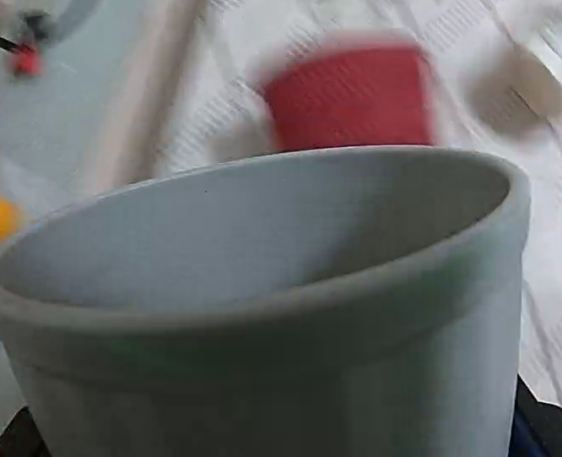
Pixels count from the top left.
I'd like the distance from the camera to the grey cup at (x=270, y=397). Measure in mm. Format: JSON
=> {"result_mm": 53}
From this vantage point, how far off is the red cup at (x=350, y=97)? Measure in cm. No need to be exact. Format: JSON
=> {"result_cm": 20}
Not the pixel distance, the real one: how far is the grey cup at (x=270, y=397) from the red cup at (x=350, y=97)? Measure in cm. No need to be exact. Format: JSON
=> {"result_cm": 16}
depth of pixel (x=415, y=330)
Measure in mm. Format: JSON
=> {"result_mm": 56}
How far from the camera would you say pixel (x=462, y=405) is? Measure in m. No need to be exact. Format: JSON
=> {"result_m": 0.06}
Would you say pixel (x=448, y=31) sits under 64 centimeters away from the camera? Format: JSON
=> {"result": true}
